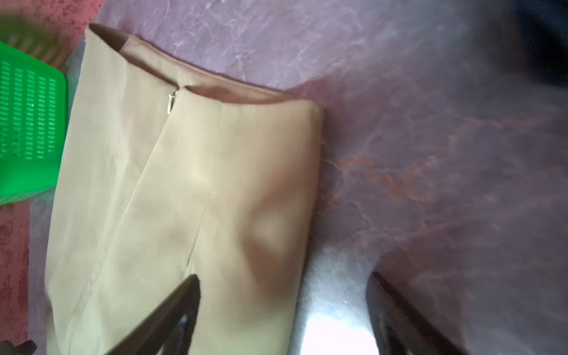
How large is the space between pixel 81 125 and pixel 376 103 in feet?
1.12

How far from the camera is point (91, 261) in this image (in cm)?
21.3

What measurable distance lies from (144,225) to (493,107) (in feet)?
0.71

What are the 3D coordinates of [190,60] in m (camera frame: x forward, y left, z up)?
(0.175, 0.078, 0.091)

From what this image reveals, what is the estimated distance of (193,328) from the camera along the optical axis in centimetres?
8.9

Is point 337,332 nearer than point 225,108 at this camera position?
Yes

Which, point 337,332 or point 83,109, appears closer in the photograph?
point 337,332

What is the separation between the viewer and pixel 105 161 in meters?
0.22

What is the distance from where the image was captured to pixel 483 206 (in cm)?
7.8

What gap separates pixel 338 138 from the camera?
10.7 cm

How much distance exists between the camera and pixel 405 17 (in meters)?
0.09

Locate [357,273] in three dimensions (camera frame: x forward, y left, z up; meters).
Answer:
(0.100, -0.039, -0.047)

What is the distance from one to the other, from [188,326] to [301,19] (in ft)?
0.53

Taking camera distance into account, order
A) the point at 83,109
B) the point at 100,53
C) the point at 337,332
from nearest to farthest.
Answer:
1. the point at 337,332
2. the point at 100,53
3. the point at 83,109

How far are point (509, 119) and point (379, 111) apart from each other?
45 mm

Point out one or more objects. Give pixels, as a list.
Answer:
- green perforated basket [27, 122]

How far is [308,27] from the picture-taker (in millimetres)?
119

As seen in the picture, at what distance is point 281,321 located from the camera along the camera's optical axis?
0.363ft
